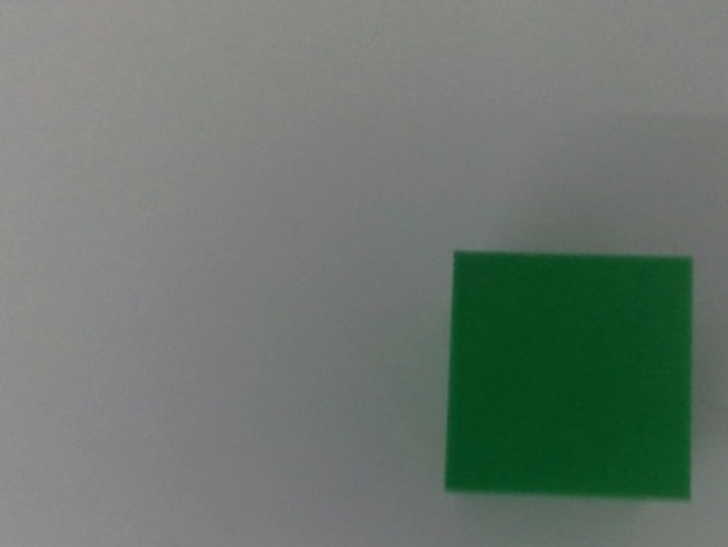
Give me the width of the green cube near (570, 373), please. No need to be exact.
about 49 millimeters
